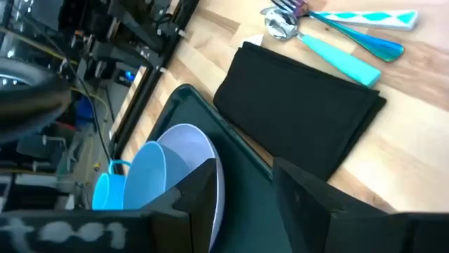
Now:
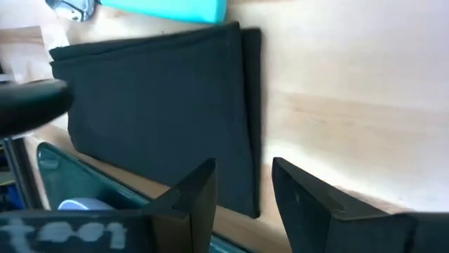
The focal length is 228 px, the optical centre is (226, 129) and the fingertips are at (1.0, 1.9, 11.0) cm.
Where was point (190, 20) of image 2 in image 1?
[352, 76]
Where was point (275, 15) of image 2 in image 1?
[399, 99]
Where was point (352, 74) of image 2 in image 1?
[429, 148]
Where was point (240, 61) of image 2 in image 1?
[365, 109]
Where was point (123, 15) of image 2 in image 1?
[306, 50]
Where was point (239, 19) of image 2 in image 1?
[379, 90]
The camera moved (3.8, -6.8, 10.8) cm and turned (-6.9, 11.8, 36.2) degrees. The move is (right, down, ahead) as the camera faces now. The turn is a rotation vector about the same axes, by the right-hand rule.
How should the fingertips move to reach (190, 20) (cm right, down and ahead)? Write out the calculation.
Match in image 1: (352, 76)
Lens distortion: small
With the camera's turn undone = (352, 76) rotated by (6.9, -11.8, -36.2) degrees = (243, 2)
Disparity in x = 243 - 190 = 53 px
Pixels from centre = 243 - 226 = 17 px
Depth = (focal length · move right - pixels from centre · move ahead) / disparity = (228 · 3.8 - 17 · 10.8) / 53 = (866.4 - 183.6) / 53 = 682.8 / 53 = 12.9 cm
Right of the camera = (x - centre x) · depth / focal length = (190 - 226) · 12.9 / 228 = -2.0 cm
Down from the camera = (y - centre y) · depth / focal length = (20 - 129) · 12.9 / 228 = -6.2 cm
Offset = (right, down, depth) - fingertips = (-2.0, -6.2, 12.9) - (1.0, 1.9, 11.0) = (-3.0, -8.1, 1.9) cm
Would the fingertips close on that exact spot? no
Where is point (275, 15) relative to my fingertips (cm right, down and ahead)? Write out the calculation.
Match in image 1: (399, 99)
Lens distortion: small, but the shift is too small to rely on once the turn is undone
Estimated depth ≈ 10.4 cm
Right of the camera = (x - centre x) · depth / focal length = (275 - 226) · 10.4 / 228 = 2.2 cm
Down from the camera = (y - centre y) · depth / focal length = (15 - 129) · 10.4 / 228 = -5.2 cm
Offset = (right, down, depth) - fingertips = (2.2, -5.2, 10.4) - (1.0, 1.9, 11.0) = (1.2, -7.1, -0.6) cm
Would the fingertips close on that exact spot? no
